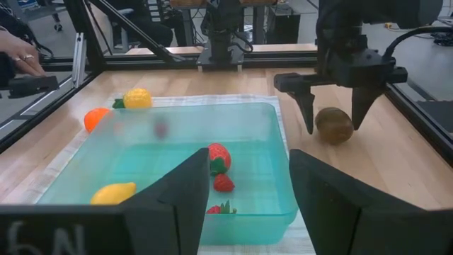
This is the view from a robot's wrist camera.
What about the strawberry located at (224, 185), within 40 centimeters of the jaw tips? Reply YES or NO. YES
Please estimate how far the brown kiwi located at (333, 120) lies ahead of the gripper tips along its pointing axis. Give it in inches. 9.4 inches
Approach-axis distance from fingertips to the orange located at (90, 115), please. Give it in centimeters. 28.9 centimeters
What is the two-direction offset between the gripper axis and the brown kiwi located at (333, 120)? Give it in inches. 6.1 inches right, 2.3 inches down
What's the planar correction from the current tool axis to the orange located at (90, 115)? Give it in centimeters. 25.0 centimeters left, 6.7 centimeters down
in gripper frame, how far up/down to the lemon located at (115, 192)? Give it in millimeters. 106 millimeters down
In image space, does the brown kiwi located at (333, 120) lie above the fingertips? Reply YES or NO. YES
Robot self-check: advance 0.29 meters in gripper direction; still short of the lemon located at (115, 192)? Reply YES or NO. NO
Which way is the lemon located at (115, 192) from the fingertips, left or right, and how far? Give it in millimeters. 136 millimeters left
